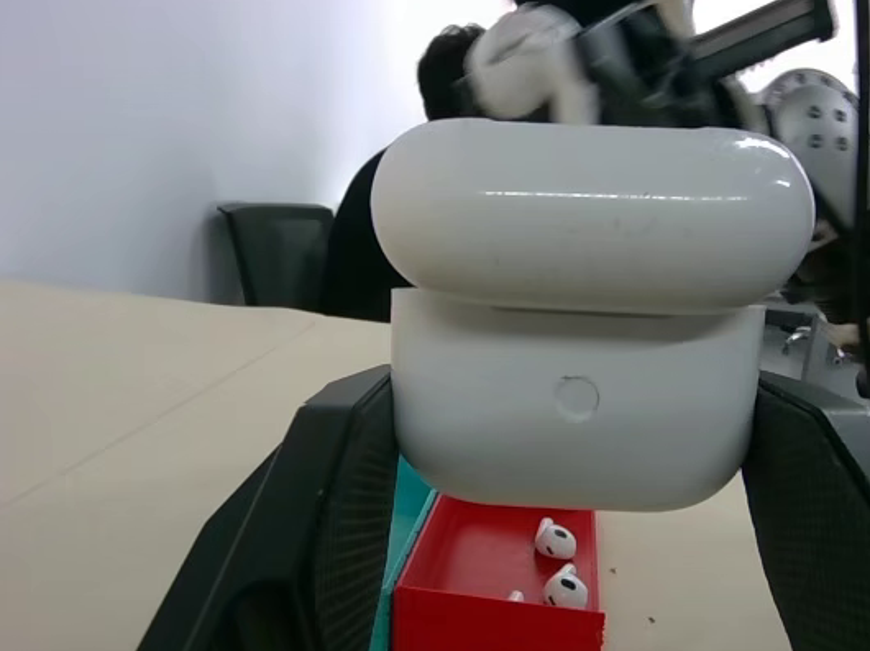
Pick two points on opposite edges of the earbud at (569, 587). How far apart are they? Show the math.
Real size ≈ 1.5 cm
Opposite edges: (545, 587), (586, 587)
Size in the image = 586 - 545 = 41 px
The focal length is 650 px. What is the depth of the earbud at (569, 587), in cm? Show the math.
Distance from the camera = focal length × real size / size in the image = 650 × 1.5 / 41 = 23.8 cm
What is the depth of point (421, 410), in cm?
8.7
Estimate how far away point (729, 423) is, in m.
0.085
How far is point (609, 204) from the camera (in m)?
0.074
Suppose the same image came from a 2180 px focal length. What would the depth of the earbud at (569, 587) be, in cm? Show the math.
Distance from the camera = focal length × real size / size in the image = 2180 × 1.5 / 41 = 79.8 cm
